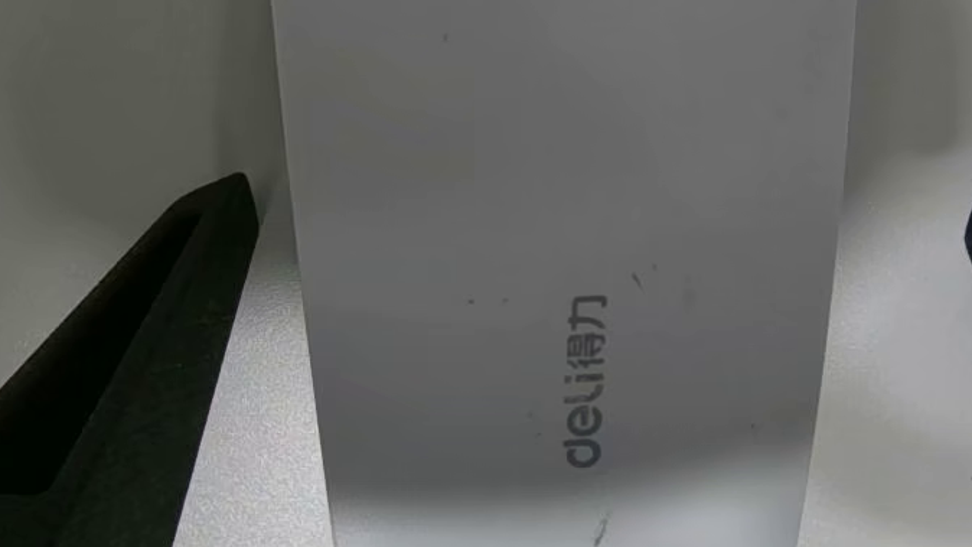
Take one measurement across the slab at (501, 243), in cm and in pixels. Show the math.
Actual span ≈ 5.8 cm
Edge pixels: (296, 246), (836, 239)
Apparent span = √((836 - 296)² + (246 - 239)²) = 540 px
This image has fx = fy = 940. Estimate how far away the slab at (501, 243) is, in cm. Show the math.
Distance = focal length × actual span / apparent span = 940 × 5.8 / 540 = 10.1 cm
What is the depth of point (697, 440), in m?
0.108
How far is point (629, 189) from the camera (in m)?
0.097
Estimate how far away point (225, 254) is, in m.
0.115
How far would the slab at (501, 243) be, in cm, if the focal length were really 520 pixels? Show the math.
Distance = focal length × actual span / apparent span = 520 × 5.8 / 540 = 5.6 cm
